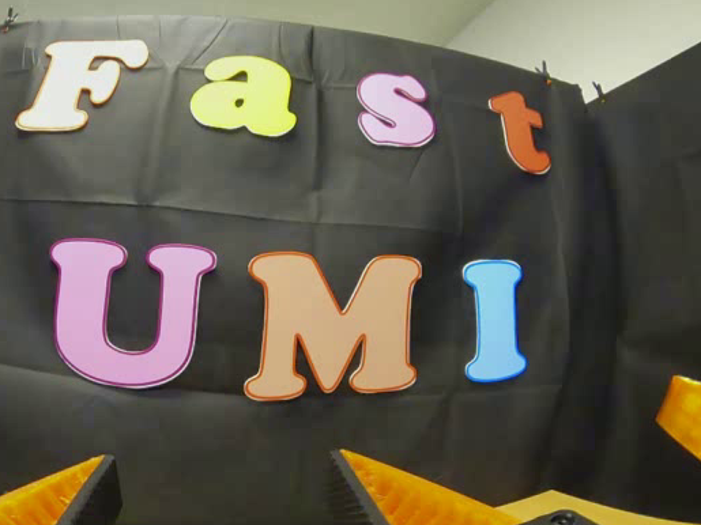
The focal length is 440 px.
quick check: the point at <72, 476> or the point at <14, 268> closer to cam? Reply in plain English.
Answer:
The point at <72, 476> is in front.
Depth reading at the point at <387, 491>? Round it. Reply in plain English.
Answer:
13 cm, roughly.
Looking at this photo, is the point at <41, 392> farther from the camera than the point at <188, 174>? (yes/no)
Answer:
no
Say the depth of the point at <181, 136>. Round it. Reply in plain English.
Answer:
Approximately 77 cm.
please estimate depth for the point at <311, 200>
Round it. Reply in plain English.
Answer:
82 cm or so.
